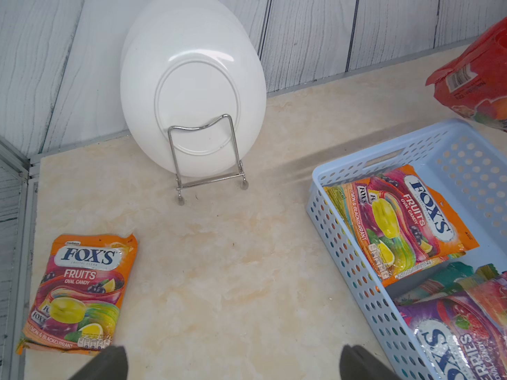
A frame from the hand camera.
1. Determine whether the basket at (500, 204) or the orange candy bag at (76, 309) is closer to the gripper's fingertip.
A: the basket
B: the orange candy bag
B: the orange candy bag
2. Which way and how far, on each of its three axes, should the hand travel to reach the white plate at (191, 68)?
A: 4cm to the left, then 11cm down, then 26cm forward
B: 4cm to the right, then 11cm down, then 26cm forward
C: 4cm to the right, then 11cm up, then 26cm forward
D: 4cm to the left, then 11cm up, then 26cm forward
D: 4cm to the left, then 11cm up, then 26cm forward
